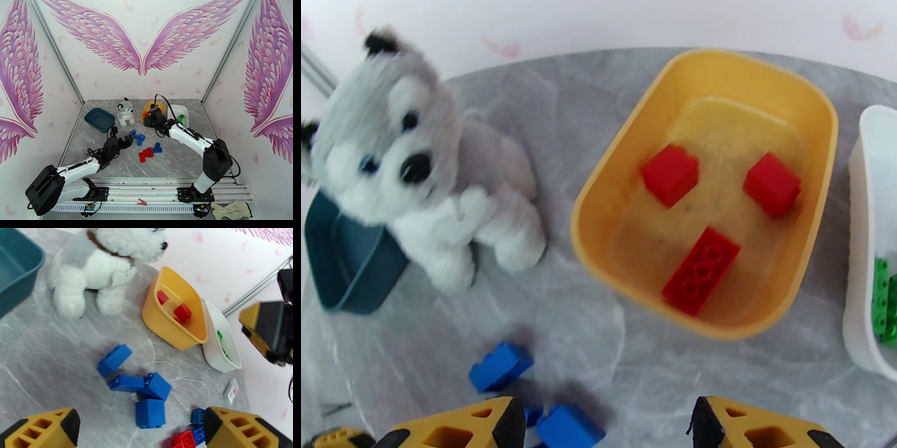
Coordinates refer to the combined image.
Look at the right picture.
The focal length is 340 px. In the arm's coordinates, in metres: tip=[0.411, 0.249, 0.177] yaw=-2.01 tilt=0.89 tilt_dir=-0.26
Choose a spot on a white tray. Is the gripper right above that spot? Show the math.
White tray: pixel (861, 240)
Spot straight below the gripper: (657, 390)
Error right in the picture ≈ 0.171 m
Error up in the picture ≈ 0.089 m
Picture right, in the arm's axes = (cos(yaw), sin(yaw)) = (cos(-2.01), sin(-2.01)) = (-0.425, -0.905)
Picture up, in the arm's axes = (-sin(yaw), cos(yaw)) = (0.905, -0.425)
Move = error right × picture right + error up × picture up = 0.171 × (-0.425, -0.905) + 0.089 × (0.905, -0.425) = (0.008, -0.193) m
Target = tip + move = (0.411, 0.249) + (0.008, -0.193) = (0.419, 0.056) m
Length of the move = √(0.008² + (-0.193)²) = 0.193 m
Lined up (within 0.02 m)? 0.193 ≥ 0.02, so no
